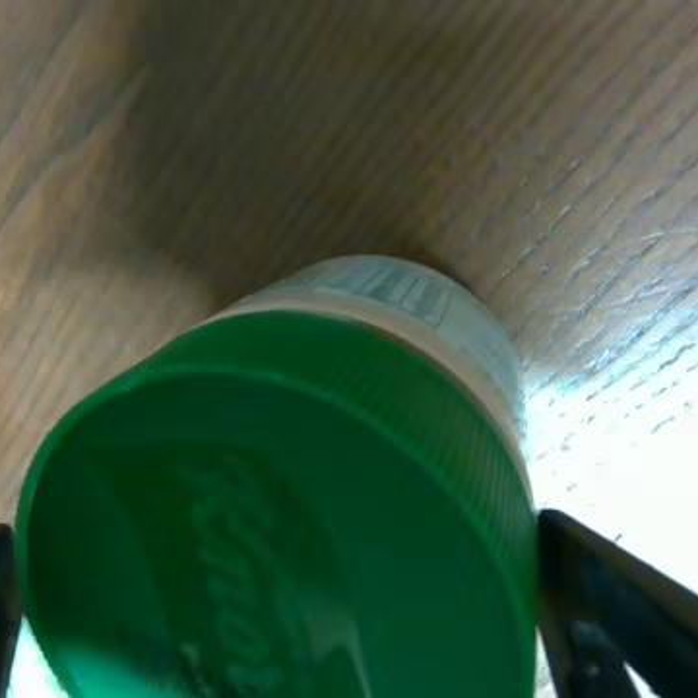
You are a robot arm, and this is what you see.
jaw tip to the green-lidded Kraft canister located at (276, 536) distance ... 2.3 centimeters
